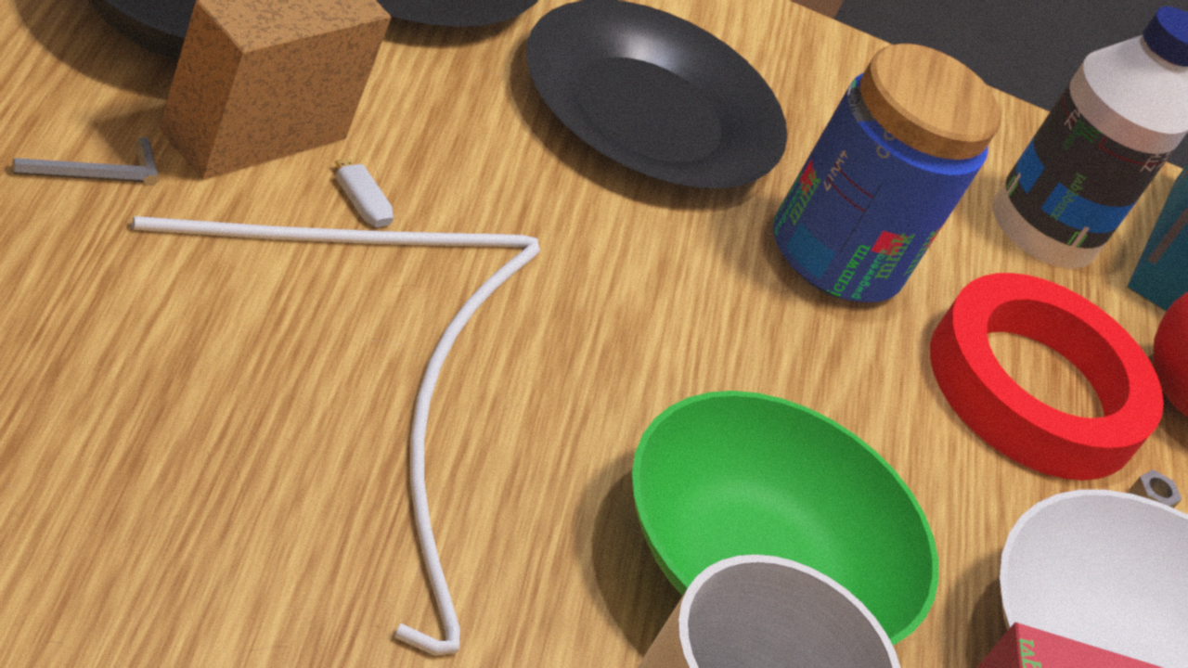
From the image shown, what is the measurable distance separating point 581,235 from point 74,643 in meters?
0.34

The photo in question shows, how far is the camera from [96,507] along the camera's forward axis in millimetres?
754

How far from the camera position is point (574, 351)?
0.91 metres

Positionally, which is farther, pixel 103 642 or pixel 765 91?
pixel 765 91

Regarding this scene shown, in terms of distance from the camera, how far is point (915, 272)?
103.5cm

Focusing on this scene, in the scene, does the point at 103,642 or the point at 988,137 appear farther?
the point at 988,137

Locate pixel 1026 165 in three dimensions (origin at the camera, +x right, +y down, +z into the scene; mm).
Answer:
(223, -87, 1073)

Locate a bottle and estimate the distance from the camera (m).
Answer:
(1100,146), 1.033 m

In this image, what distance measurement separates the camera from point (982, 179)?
1.11 metres

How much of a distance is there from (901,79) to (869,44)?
233mm

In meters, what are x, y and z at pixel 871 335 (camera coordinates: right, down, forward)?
(0.132, 0.001, 0.987)

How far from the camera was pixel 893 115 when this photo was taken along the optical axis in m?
0.93

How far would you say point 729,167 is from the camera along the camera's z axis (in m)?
1.02

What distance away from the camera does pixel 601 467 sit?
2.827 ft

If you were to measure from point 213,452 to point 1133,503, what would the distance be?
1.322ft

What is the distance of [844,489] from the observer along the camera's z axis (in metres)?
0.88

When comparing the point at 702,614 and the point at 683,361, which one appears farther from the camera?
the point at 683,361

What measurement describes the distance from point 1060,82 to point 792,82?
1665 millimetres
